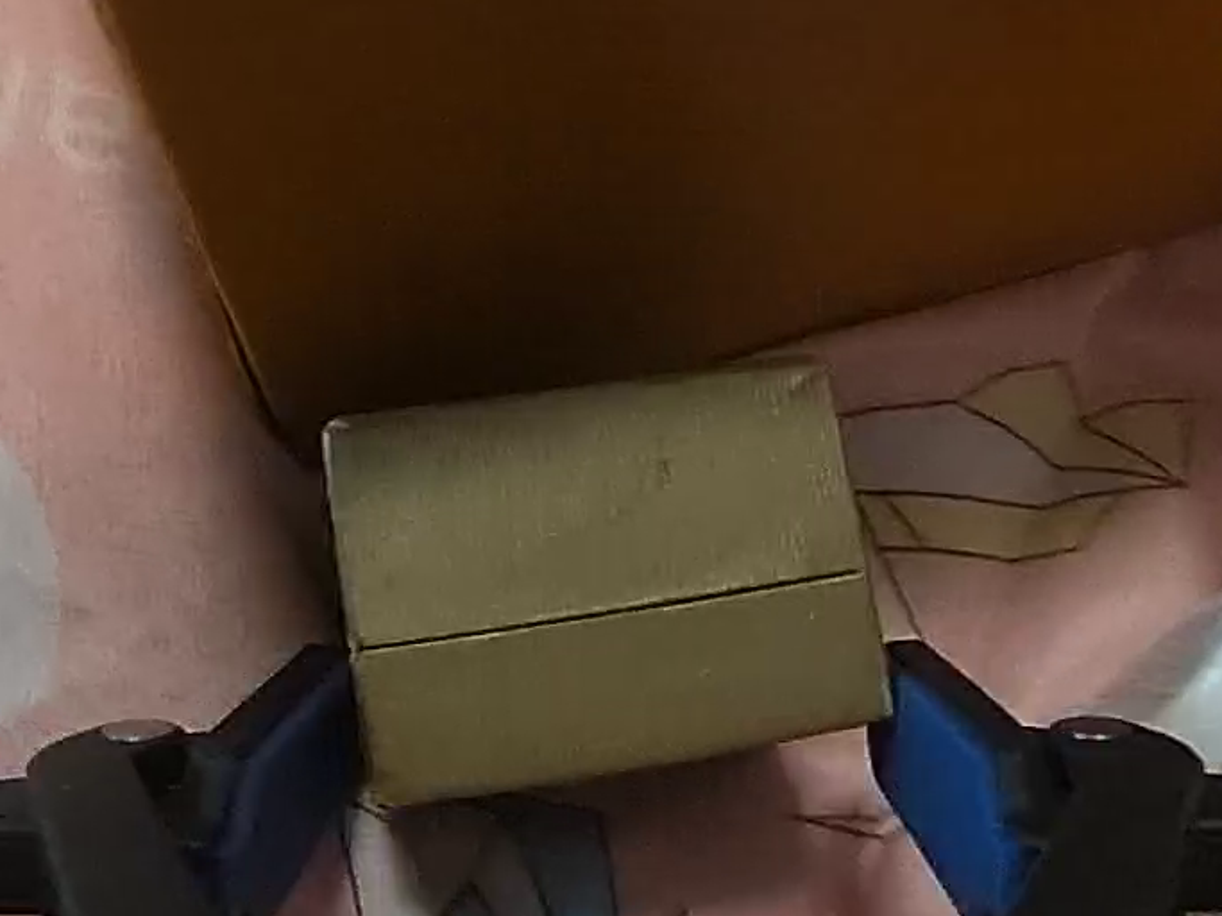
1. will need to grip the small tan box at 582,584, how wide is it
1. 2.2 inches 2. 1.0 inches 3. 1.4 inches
1.
